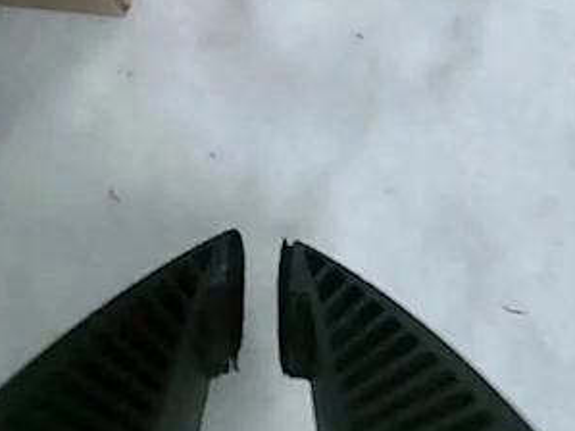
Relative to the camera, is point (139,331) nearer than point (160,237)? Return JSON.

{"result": true}

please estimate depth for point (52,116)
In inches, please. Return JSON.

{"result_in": 6.0}

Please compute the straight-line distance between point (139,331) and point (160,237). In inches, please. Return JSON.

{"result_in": 1.6}

